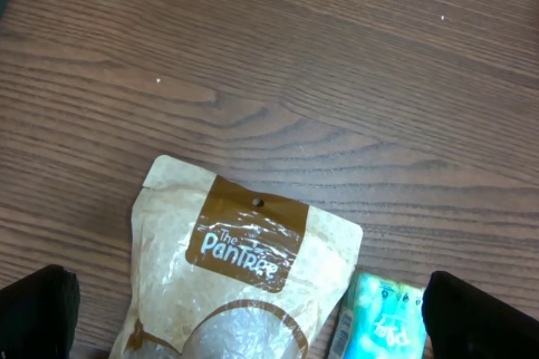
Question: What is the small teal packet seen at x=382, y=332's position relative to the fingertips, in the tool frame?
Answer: Right: 0.086 meters, then down: 0.128 meters, then forward: 0.087 meters.

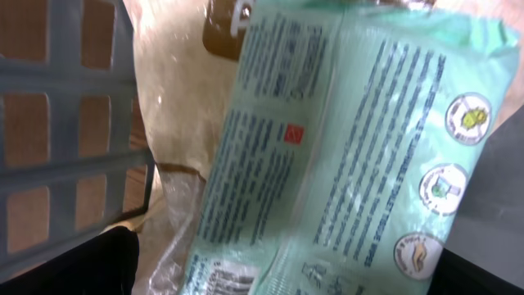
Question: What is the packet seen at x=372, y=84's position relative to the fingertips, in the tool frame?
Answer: Right: 0.030 meters, then up: 0.057 meters, then back: 0.001 meters.

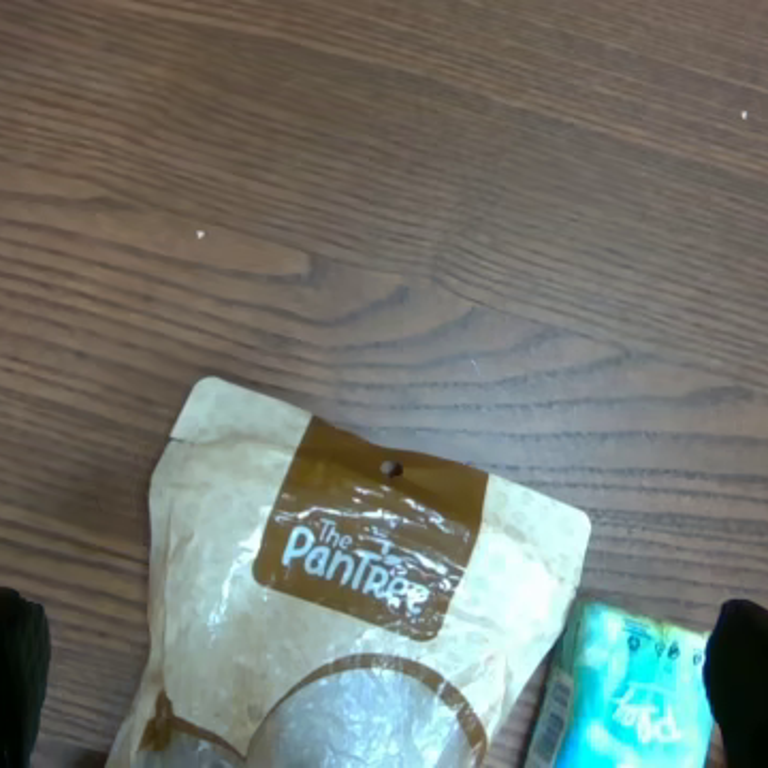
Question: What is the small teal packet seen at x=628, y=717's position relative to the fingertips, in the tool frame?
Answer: Right: 0.086 meters, then down: 0.128 meters, then forward: 0.087 meters.

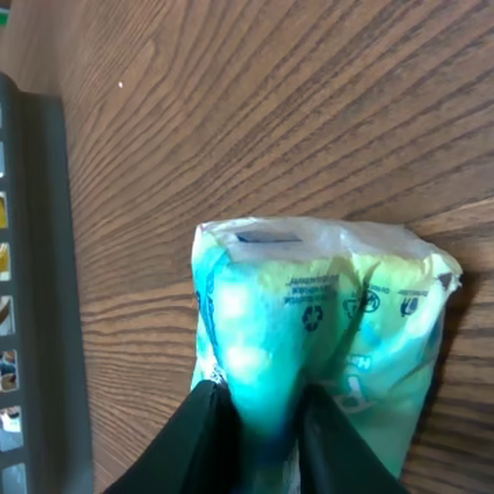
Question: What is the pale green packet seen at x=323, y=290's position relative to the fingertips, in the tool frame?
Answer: Right: 0.013 meters, then up: 0.029 meters, then back: 0.000 meters.

